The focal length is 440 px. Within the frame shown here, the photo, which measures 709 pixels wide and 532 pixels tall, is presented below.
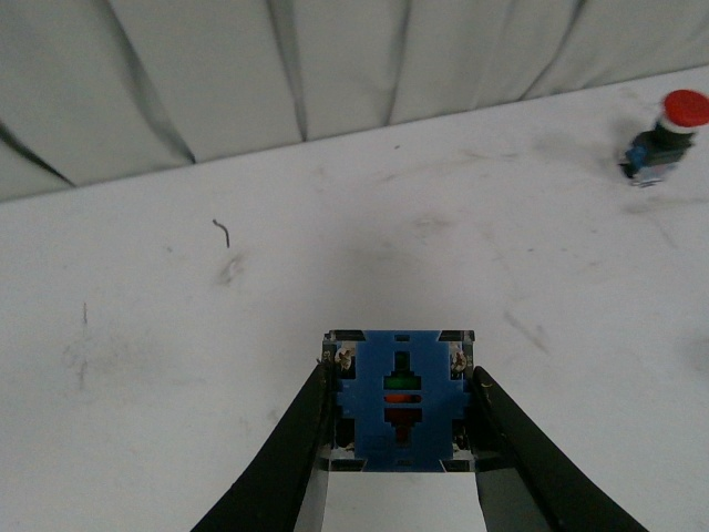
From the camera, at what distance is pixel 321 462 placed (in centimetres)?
7.9

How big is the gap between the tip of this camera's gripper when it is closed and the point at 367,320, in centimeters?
23.9

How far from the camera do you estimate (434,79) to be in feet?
1.26

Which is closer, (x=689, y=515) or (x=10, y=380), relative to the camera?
(x=689, y=515)

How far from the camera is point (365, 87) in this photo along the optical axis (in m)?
0.38

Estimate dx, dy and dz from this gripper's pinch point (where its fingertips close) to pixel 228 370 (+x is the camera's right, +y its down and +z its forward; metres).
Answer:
(-0.102, 0.051, 0.223)

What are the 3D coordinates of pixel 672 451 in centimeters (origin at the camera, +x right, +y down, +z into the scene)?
(20.8, 11.7, 28.6)

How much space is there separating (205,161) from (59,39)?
0.515 ft

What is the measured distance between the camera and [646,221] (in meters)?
0.37

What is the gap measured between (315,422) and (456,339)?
35mm

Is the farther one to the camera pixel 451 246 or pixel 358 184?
pixel 358 184

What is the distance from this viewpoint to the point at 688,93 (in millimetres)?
340

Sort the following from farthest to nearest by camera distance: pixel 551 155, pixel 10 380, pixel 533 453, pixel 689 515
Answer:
pixel 551 155 > pixel 10 380 > pixel 689 515 > pixel 533 453

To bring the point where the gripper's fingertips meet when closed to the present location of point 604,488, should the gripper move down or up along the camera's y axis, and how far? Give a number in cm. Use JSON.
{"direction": "down", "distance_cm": 11.5}

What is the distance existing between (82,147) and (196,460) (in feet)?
0.89

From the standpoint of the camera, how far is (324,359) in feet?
0.31

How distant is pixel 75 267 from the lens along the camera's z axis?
376mm

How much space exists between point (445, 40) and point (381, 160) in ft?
0.38

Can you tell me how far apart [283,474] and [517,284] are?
12.48 inches

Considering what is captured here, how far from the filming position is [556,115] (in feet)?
1.44

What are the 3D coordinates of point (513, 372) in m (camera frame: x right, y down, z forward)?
(0.113, 0.072, 0.315)

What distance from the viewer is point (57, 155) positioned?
14.54 inches

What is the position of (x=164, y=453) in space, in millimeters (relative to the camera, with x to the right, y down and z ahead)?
(-129, 123, 297)

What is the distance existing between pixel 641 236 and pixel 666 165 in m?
0.07

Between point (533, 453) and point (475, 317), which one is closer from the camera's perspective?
point (533, 453)

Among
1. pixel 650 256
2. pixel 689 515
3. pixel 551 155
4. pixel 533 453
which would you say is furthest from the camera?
pixel 551 155

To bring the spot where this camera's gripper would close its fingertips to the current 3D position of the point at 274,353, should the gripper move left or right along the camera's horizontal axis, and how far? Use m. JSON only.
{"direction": "left", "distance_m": 0.069}
